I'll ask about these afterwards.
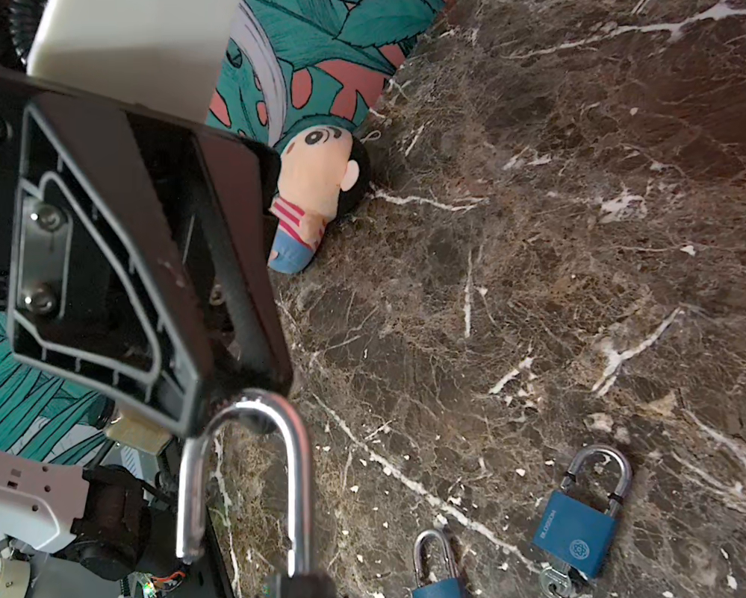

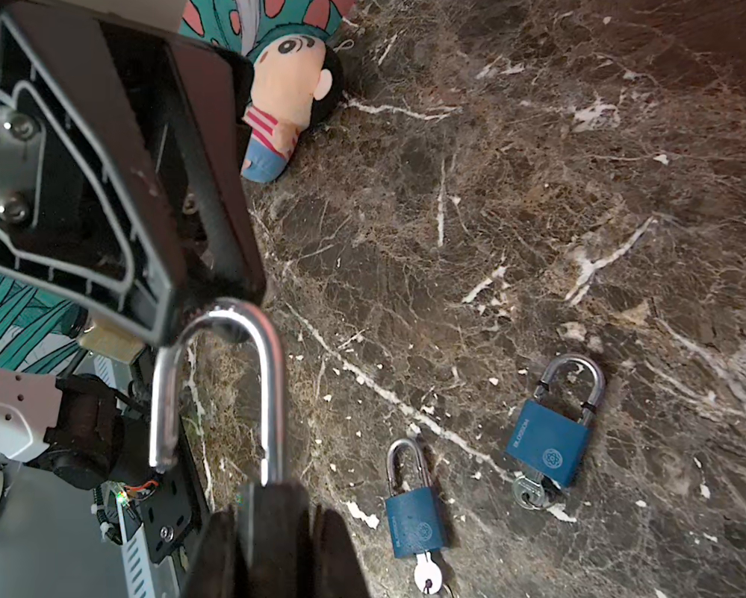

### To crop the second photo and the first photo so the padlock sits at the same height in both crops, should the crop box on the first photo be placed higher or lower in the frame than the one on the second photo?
Lower

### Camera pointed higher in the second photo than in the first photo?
No

